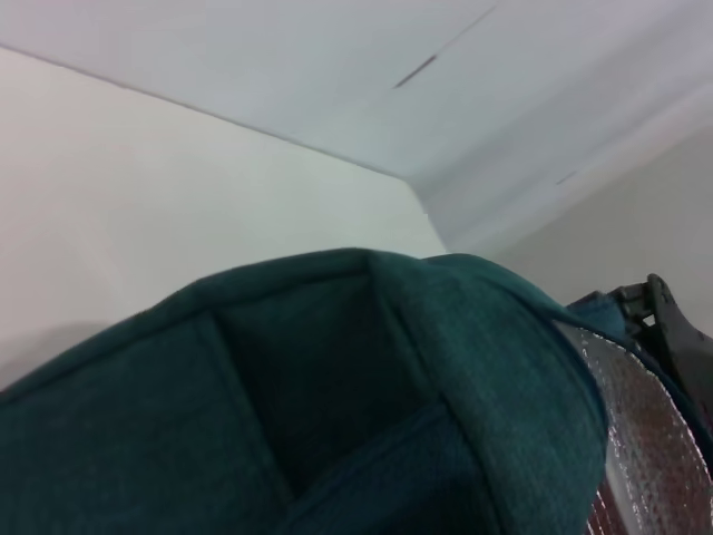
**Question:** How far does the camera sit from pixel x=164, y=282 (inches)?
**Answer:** 14.9 in

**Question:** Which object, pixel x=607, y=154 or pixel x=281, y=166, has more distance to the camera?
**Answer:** pixel x=607, y=154

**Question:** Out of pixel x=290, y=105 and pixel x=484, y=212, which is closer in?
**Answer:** pixel x=290, y=105

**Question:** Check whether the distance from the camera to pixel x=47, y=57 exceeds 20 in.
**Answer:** no

